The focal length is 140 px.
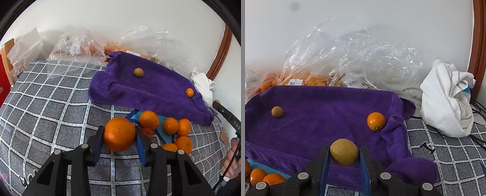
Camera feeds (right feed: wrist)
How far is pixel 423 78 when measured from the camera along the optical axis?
399mm

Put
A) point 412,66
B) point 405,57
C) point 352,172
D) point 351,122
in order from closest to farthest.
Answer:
point 352,172 → point 351,122 → point 405,57 → point 412,66

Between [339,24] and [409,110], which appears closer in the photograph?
[409,110]

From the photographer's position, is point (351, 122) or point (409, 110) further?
point (409, 110)

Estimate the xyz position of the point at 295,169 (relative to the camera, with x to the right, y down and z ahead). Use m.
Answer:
(-0.095, 0.099, 0.156)

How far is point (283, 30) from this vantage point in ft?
1.245

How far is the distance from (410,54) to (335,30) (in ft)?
0.774

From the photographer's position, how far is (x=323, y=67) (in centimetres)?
40.3

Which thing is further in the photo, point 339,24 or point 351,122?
point 339,24

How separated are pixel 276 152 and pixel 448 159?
27.8 cm

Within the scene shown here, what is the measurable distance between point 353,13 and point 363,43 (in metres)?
0.103

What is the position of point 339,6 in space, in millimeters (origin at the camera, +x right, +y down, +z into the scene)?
(-67, -284, 360)

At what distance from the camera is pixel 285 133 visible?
0.231 m

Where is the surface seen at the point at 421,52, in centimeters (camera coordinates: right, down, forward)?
(16.4, -13.2, 36.6)

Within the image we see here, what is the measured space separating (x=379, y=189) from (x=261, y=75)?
48.0 cm

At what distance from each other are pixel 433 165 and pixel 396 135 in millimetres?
76

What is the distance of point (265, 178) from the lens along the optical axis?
0.122 metres

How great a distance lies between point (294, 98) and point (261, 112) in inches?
3.70

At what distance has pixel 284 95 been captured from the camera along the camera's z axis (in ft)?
1.068

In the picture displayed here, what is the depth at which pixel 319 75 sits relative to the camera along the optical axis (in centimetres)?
39.4

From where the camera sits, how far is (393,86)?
1.242 ft

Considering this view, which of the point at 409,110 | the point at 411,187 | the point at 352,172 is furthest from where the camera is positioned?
the point at 409,110

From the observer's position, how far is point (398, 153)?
0.178m
